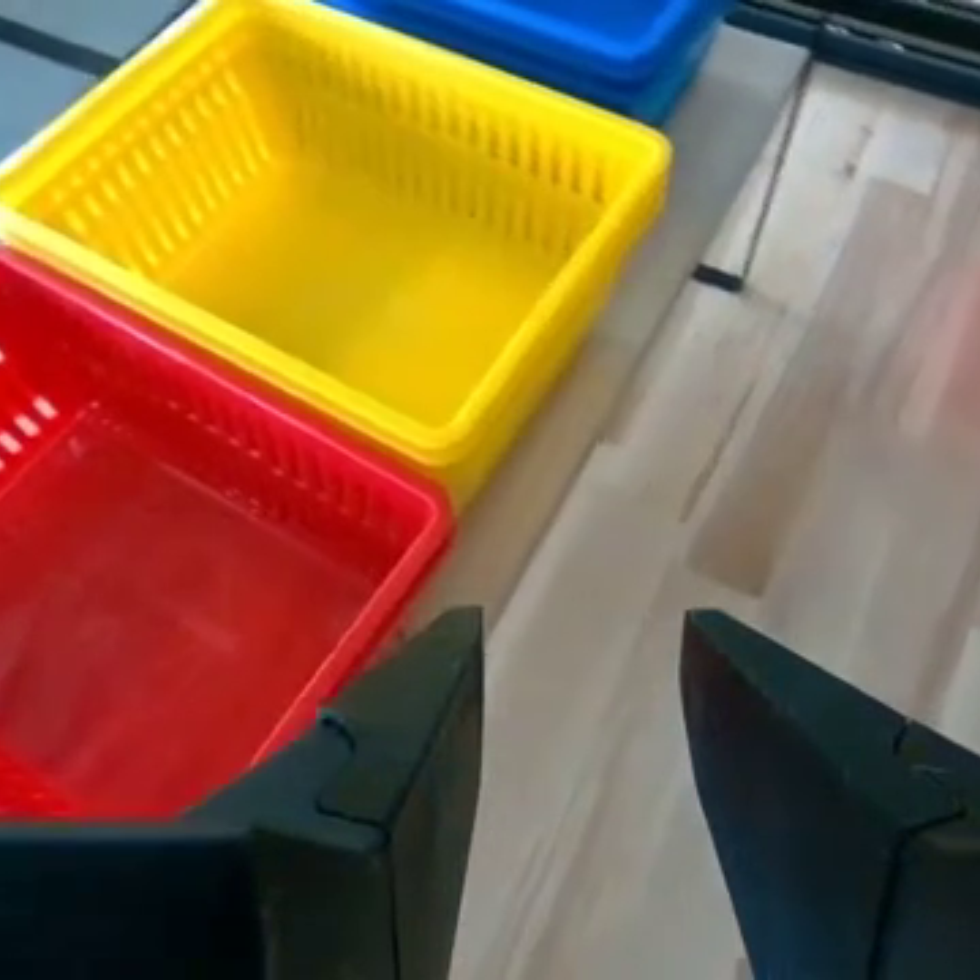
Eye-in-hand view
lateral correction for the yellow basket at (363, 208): Left
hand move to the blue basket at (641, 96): 1.1 inches right; 3.1 inches up; 7.8 inches forward
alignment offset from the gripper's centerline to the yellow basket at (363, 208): 2.5 inches left; 1.8 inches up
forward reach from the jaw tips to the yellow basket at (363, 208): 8.8 inches
